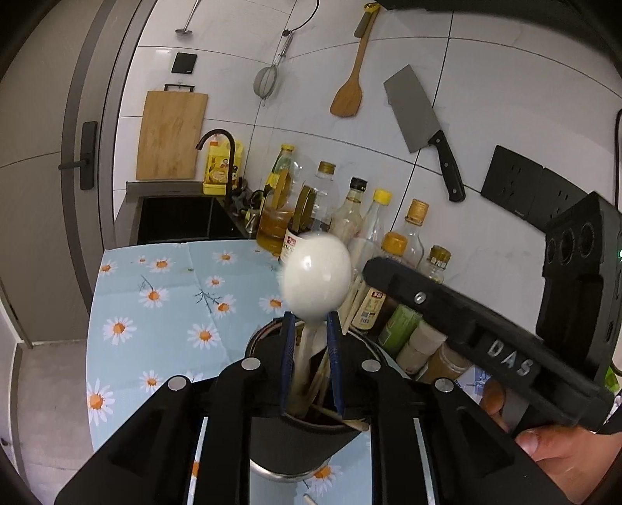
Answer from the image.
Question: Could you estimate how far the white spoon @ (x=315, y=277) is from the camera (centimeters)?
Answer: 11.0

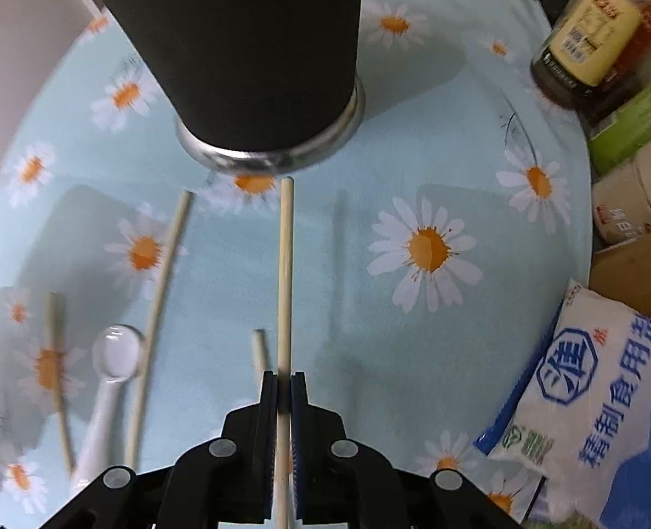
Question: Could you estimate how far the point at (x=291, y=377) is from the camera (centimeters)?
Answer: 11.5

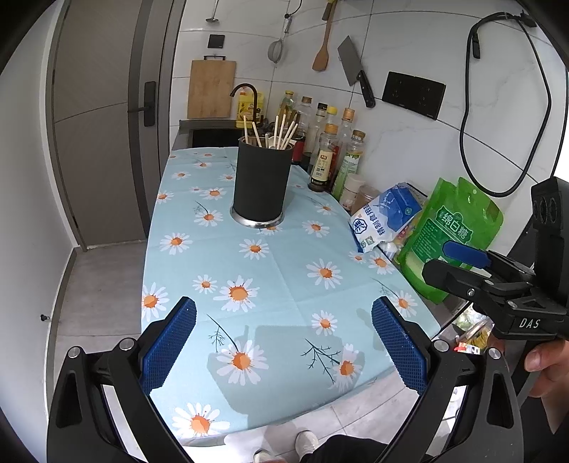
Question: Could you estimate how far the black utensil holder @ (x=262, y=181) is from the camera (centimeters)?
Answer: 39.3

